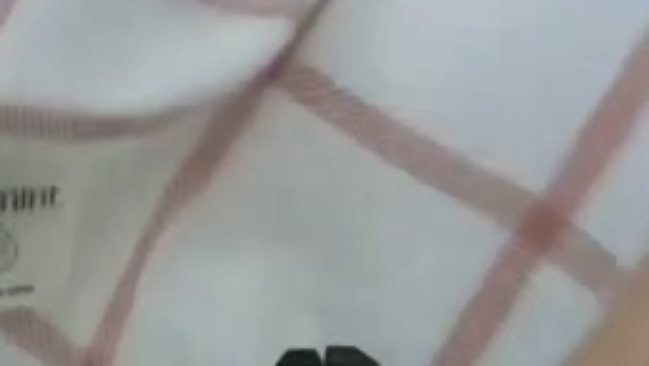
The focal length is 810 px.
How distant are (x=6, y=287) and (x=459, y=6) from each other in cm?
9.6

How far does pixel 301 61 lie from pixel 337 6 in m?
0.01

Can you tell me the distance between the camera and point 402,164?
14.6cm

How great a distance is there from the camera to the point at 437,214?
0.15 metres

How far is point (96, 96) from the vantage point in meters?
0.14

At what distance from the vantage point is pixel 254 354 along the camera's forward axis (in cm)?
14.3

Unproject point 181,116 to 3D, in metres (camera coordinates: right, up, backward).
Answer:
(-0.026, 0.012, -0.146)

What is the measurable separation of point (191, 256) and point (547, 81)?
0.07 m

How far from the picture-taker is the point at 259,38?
0.15 metres

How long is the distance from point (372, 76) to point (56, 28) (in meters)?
0.06

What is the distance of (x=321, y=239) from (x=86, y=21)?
0.194ft

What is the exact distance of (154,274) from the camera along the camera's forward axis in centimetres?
14.6

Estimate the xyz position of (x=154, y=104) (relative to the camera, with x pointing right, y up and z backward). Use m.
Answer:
(-0.031, 0.014, -0.145)

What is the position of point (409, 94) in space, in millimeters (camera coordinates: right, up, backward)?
(14, 15, -146)

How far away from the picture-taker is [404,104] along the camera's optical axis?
0.479 feet

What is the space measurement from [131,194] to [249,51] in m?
0.03

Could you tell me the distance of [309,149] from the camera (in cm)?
14.8

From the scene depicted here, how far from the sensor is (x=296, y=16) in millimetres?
147
